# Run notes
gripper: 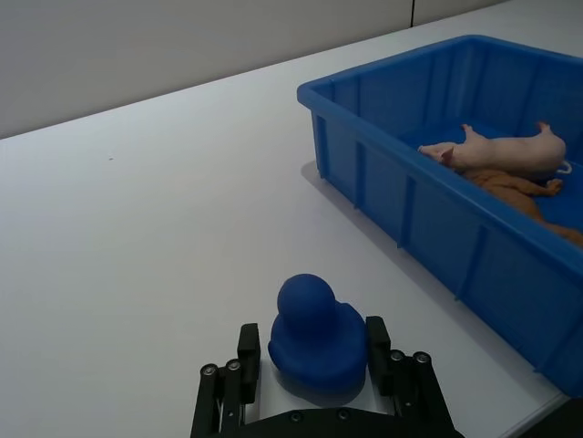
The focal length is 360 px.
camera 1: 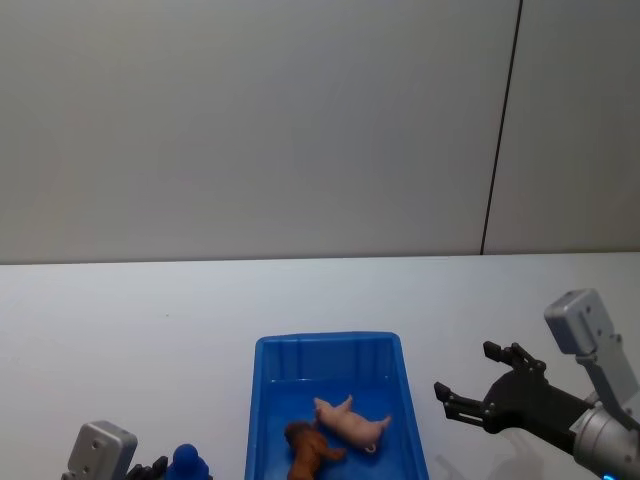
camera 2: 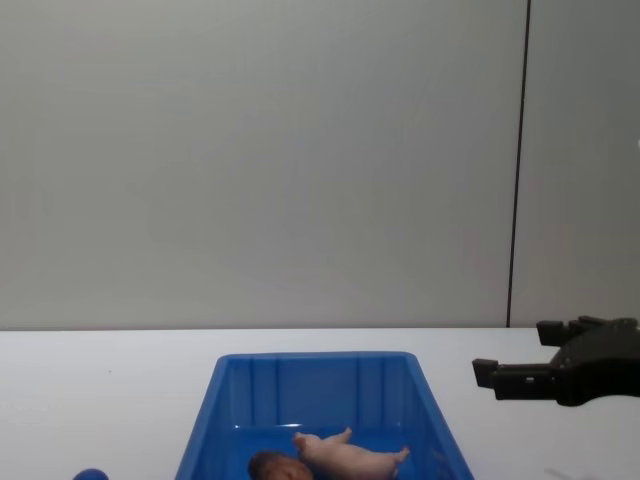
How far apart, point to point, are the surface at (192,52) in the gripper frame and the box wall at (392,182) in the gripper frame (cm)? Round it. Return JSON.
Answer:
{"answer_cm": 36}
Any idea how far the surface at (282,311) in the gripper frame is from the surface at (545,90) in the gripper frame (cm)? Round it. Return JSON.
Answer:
{"answer_cm": 25}
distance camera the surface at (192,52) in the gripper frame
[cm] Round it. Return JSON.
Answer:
{"answer_cm": 45}
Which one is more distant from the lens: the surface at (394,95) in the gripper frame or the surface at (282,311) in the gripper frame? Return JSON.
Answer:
{"answer": "surface at (394,95) in the gripper frame"}
